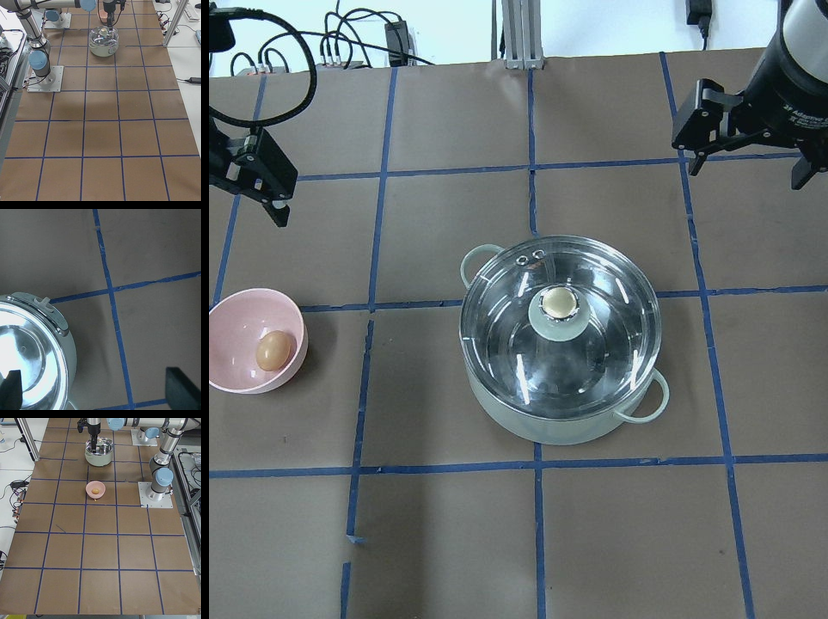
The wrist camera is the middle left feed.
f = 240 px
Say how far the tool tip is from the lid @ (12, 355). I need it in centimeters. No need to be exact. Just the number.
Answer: 33
